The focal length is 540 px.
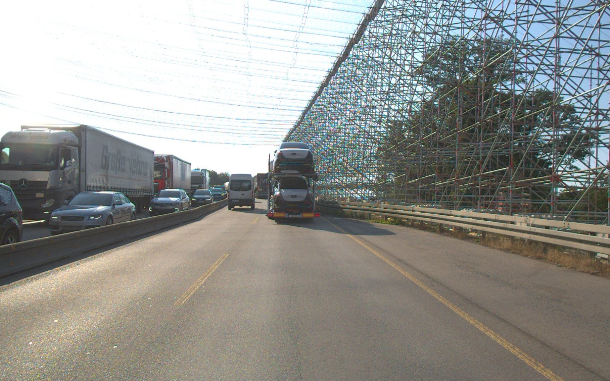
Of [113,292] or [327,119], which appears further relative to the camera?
[327,119]

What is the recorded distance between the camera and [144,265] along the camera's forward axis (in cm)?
1099

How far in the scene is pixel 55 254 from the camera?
1135 centimetres

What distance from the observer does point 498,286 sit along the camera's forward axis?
29.0 feet

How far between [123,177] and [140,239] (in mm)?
13735

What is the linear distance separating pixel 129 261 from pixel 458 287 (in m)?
6.75

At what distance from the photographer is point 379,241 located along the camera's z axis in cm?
1670

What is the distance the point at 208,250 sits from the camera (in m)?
13.6

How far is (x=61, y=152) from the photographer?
21.2 m

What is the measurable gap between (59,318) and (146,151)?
97.0ft

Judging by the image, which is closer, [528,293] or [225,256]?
[528,293]

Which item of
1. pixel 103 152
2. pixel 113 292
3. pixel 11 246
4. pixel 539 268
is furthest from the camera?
pixel 103 152

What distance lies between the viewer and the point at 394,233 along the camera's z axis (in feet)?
63.8

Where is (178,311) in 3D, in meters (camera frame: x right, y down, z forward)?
(-1.60, 1.46, 6.88)

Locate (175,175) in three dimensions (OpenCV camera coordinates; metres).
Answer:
(-10.48, -1.17, 43.80)

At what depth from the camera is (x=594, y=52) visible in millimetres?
19013

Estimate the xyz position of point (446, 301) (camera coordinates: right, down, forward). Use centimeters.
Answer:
(199, 149, 764)

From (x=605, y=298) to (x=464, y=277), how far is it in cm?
241

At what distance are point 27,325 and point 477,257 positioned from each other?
385 inches

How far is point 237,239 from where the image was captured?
17.0 m

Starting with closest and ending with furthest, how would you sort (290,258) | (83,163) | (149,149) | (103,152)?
(290,258) < (83,163) < (103,152) < (149,149)

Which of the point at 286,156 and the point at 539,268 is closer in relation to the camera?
the point at 539,268

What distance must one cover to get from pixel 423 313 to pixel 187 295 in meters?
3.36
